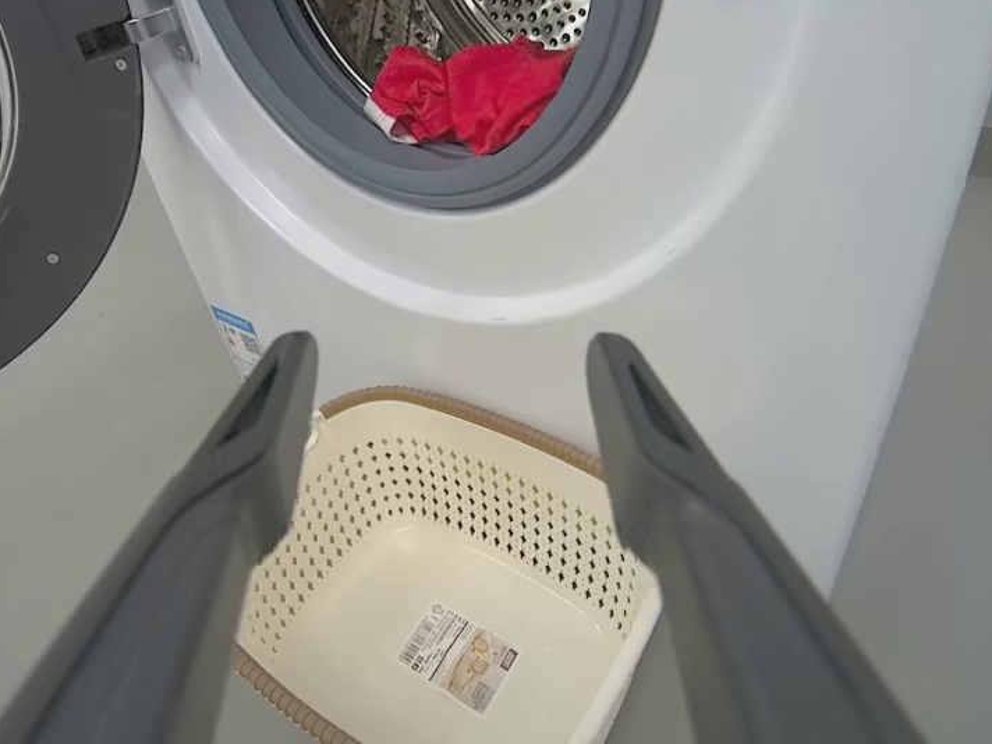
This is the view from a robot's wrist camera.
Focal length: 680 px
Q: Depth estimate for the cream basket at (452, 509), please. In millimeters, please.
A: 601mm
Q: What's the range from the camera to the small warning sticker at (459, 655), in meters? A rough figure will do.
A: 0.52m
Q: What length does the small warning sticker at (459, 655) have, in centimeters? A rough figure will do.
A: 8cm
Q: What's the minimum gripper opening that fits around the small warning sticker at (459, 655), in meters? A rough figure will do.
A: 0.05m
